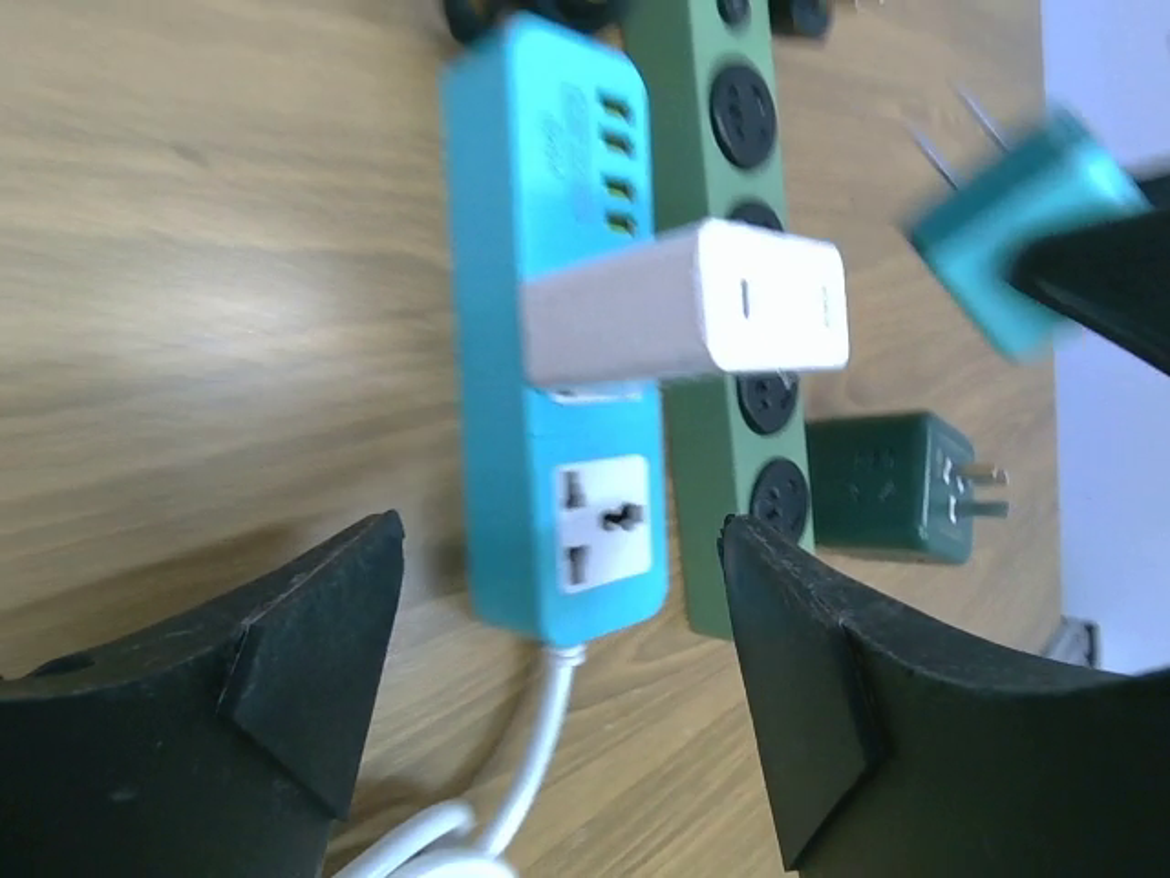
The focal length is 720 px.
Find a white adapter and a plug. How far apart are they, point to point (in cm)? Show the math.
White adapter: at (728, 297), depth: about 13.8 cm
Plug: at (900, 480), depth: about 27.8 cm
Offset across the image: about 10.3 cm
Depth offset = 27.8 - 13.8 = 14.0 cm
Total distance = sqrt(offset across the image^2 + depth offset^2) = sqrt(10.3^2 + 14.0^2) = 17.4 cm
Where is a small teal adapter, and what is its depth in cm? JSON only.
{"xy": [1053, 182], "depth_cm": 14.8}
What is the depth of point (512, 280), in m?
0.177
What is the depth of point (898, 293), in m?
0.384
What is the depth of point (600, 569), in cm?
19.3
